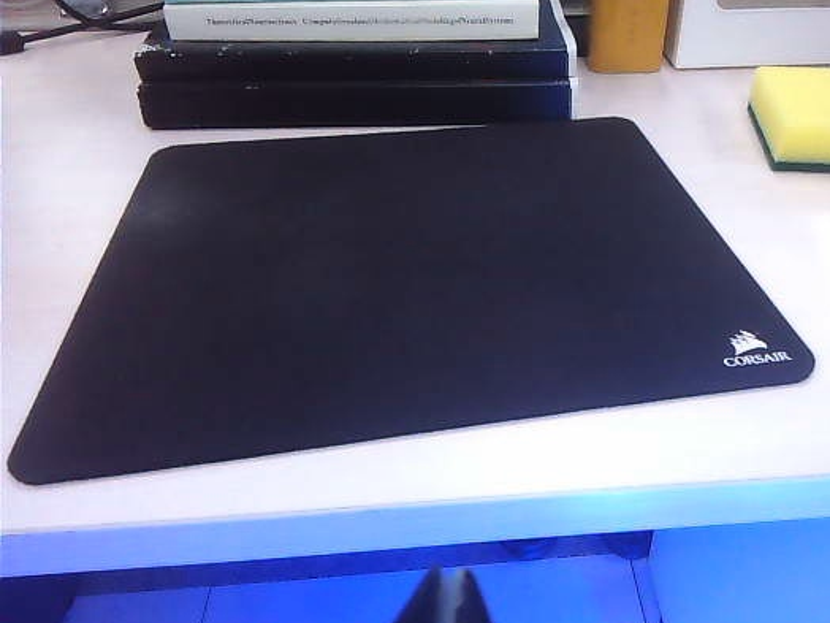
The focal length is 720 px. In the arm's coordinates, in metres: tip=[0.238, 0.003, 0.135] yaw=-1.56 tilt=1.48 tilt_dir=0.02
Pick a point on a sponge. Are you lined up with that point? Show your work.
Sponge: pixel (821, 121)
Where the gripper would land if it went straight down: below the picture
Gap right in the picture ≈ 0.183 m
Gap up in the picture ≈ 0.361 m
Picture right, in the arm's axes = (cos(yaw), sin(yaw)) = (cos(-1.56), sin(-1.56)) = (0.011, -1.000)
Picture up, in the arm's axes = (-sin(yaw), cos(yaw)) = (1.000, 0.011)
Move = gap right · picture right + gap up · picture up = 0.183 · (0.011, -1.000) + 0.361 · (1.000, 0.011) = (0.363, -0.179) m
Target = tip + move = (0.238, 0.003) + (0.363, -0.179) = (0.601, -0.176) m
Distance to move = √(0.363² + (-0.179)²) = 0.405 m
Lined up (within 0.02 m)? 0.405 ≥ 0.02, so no
